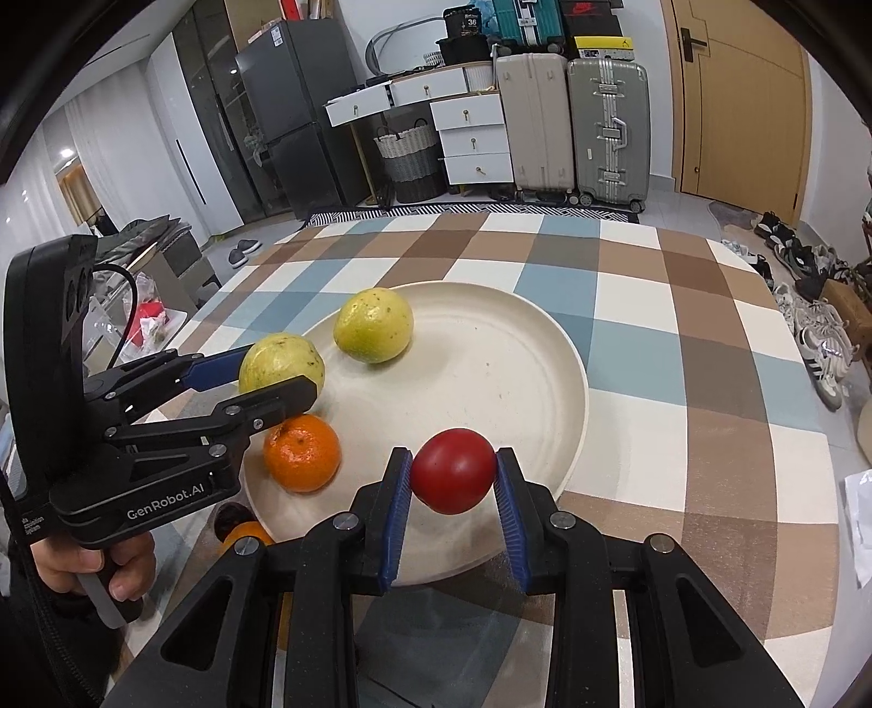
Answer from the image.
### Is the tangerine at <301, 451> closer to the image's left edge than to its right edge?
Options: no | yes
yes

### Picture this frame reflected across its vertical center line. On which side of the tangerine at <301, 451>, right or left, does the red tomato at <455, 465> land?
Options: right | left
left

